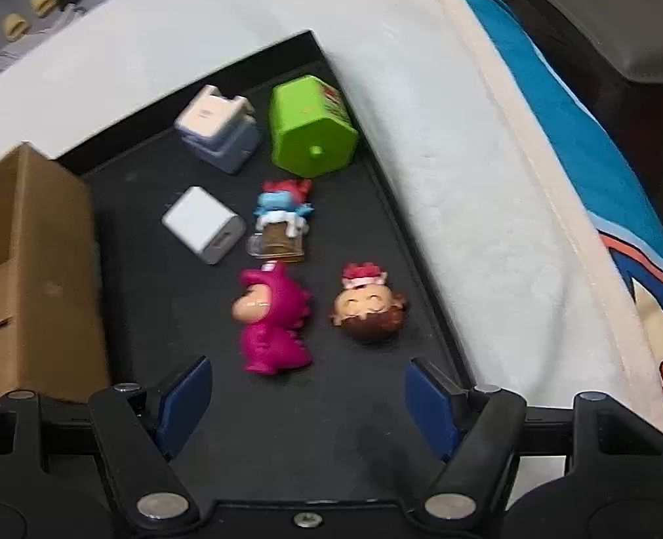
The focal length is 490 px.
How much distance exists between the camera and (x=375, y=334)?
271 millimetres

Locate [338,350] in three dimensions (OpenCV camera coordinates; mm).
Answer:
(4, 48, 289)

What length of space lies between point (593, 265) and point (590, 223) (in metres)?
0.027

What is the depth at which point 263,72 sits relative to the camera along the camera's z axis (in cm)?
38.4

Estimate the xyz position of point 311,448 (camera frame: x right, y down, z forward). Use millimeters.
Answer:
(-11, 104, 269)

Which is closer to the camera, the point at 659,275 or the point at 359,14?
the point at 659,275

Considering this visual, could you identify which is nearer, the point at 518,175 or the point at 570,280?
the point at 570,280

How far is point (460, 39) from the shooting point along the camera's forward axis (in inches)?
13.78

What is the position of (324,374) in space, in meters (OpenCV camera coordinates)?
(-0.004, 0.062, 0.285)

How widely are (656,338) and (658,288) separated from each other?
30 mm

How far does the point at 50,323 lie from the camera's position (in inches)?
10.32

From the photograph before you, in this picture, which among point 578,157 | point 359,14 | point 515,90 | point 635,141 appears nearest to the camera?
point 578,157

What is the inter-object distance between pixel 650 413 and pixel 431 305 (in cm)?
14.5

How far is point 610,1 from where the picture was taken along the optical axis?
14.17 inches

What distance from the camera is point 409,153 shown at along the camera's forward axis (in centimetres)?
32.4

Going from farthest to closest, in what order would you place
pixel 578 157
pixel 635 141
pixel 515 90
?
pixel 635 141 → pixel 515 90 → pixel 578 157

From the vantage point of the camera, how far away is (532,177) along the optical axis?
0.292 metres

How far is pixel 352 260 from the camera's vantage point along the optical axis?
30.9cm

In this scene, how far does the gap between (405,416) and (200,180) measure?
235mm

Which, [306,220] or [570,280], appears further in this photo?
[306,220]

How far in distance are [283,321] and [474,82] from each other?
8.69 inches

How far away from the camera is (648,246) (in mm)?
252

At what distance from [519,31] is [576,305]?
235 mm
